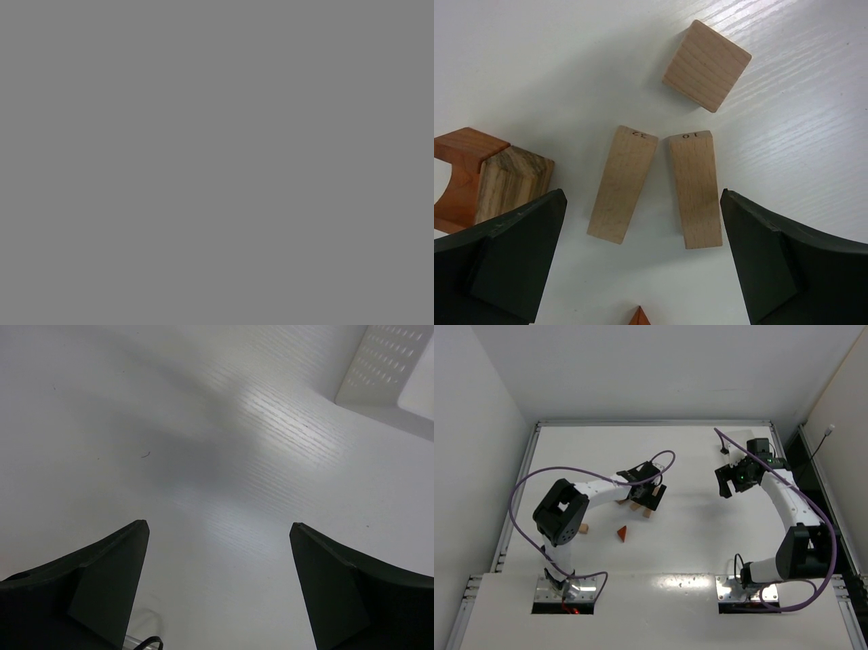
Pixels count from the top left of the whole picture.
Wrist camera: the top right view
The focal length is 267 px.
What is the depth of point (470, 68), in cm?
15.2
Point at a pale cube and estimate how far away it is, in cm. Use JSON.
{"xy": [707, 66], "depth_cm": 11.8}
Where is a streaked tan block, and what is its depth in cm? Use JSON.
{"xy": [513, 184], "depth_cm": 14.6}
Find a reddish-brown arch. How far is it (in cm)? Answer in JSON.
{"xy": [457, 174], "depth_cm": 16.8}
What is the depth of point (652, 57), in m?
0.144
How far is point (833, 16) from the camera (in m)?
0.131
